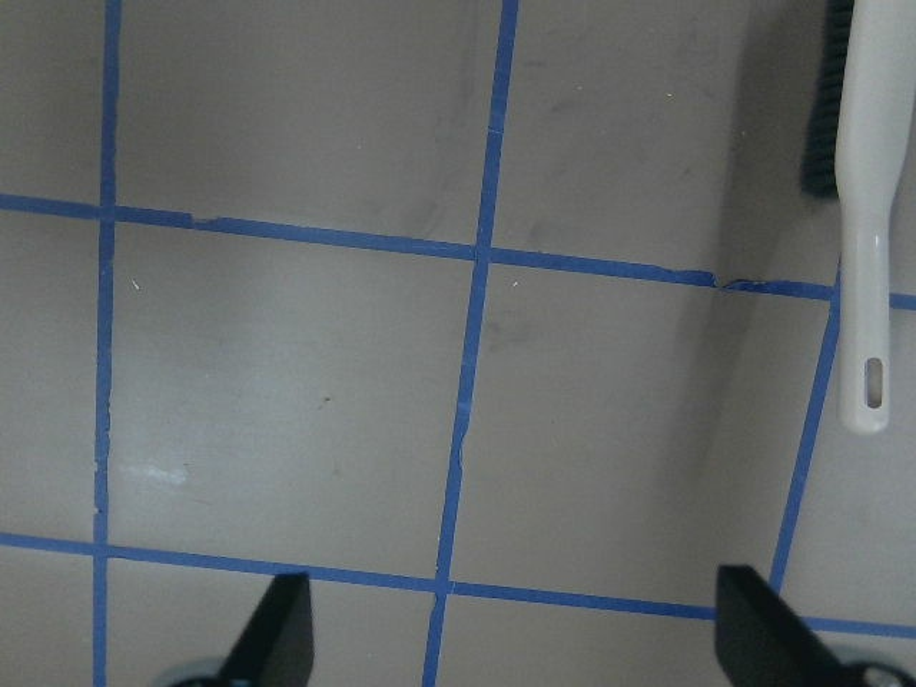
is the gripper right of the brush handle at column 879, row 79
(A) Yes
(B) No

(B) No

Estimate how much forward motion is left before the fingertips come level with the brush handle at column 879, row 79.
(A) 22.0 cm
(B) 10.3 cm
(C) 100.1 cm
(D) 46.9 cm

(A) 22.0 cm

